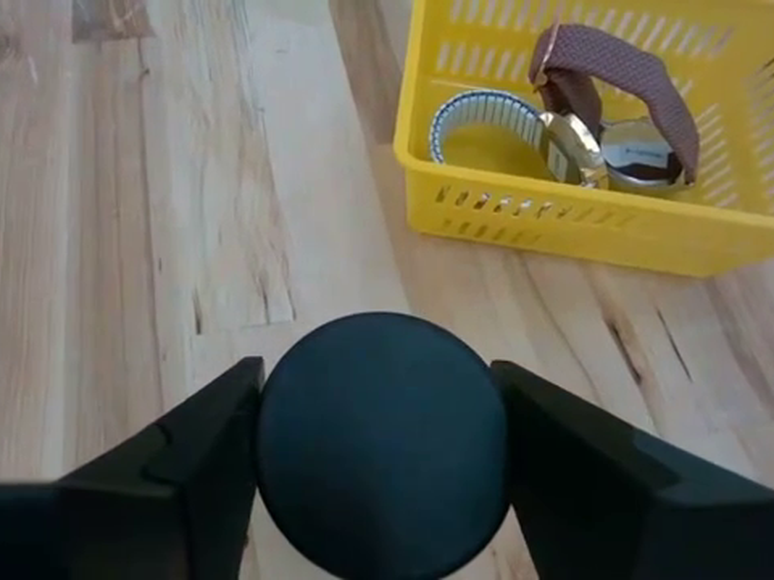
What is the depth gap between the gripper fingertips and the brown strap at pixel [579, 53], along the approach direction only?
4.6 in

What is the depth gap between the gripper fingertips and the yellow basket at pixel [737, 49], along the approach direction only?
5.7 in

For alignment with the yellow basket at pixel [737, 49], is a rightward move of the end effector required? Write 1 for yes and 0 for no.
1

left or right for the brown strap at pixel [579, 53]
Right

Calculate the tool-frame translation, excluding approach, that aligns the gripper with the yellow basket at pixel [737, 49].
Right by 6.3 in and up by 3.0 in

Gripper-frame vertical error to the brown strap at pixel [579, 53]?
Up by 2.8 in

